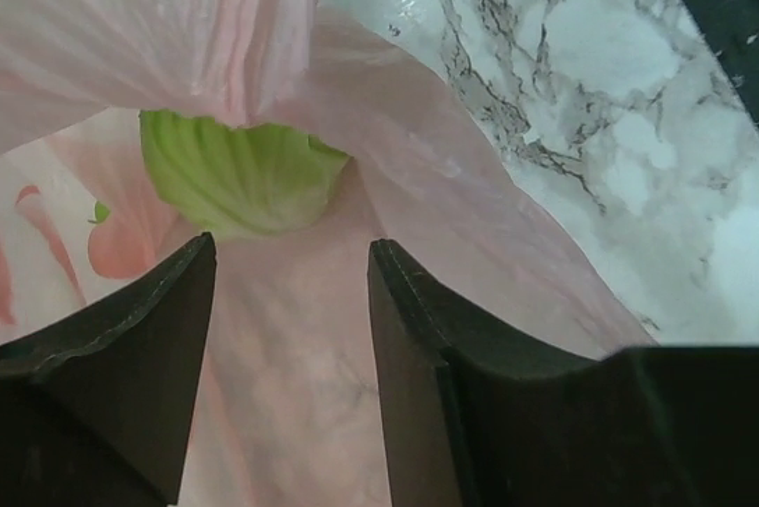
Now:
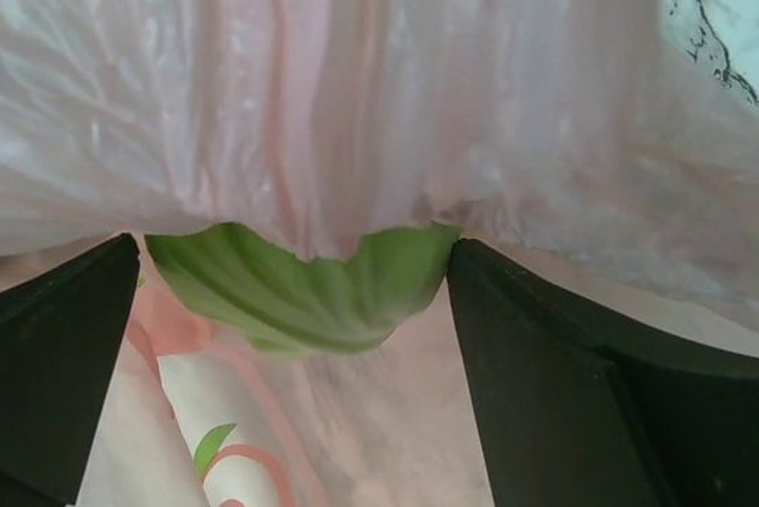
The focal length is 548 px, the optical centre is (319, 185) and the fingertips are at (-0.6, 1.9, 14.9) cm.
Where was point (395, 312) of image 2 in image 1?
[285, 209]
